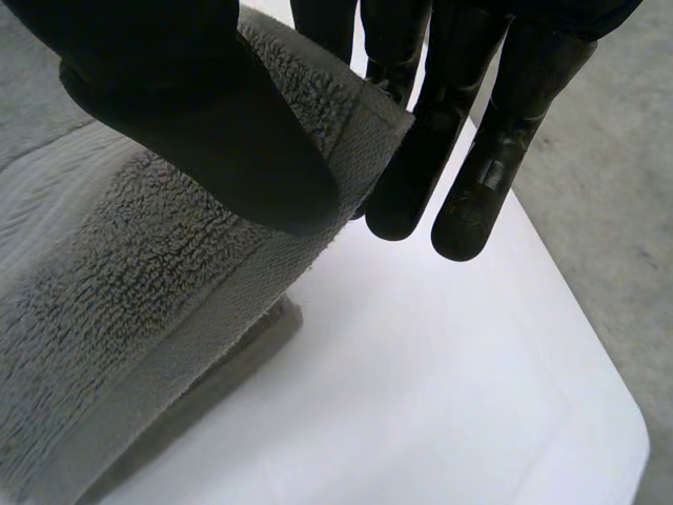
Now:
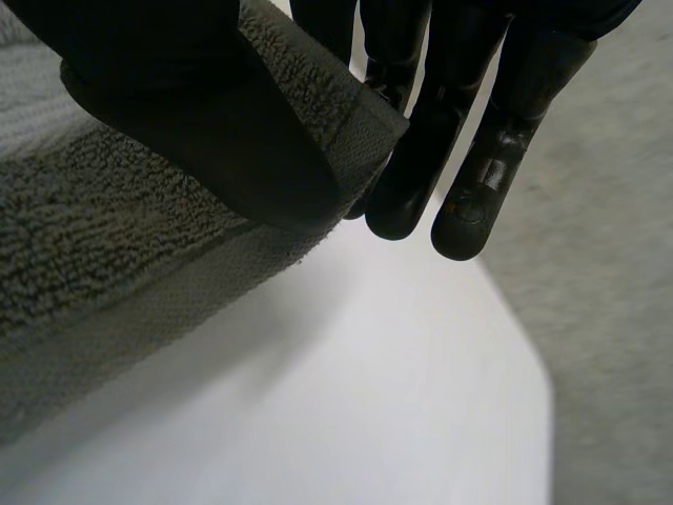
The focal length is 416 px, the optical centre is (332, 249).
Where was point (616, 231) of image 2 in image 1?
out of view
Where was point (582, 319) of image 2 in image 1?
out of view
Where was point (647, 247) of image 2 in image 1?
out of view
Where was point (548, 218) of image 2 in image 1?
[658, 285]
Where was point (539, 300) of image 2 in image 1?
[645, 359]
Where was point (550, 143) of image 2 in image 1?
[664, 216]
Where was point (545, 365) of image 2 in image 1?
[648, 422]
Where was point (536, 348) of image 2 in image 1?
[639, 404]
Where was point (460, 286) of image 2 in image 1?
[557, 339]
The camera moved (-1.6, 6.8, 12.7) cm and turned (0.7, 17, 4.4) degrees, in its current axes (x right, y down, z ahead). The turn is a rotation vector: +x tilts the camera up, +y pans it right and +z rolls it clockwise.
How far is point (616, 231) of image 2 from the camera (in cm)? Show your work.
Same point in image 1: out of view, so can't triangulate
Depth: about 49.2 cm
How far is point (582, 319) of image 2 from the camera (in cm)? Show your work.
Same point in image 1: out of view, so can't triangulate
Depth: about 53.7 cm
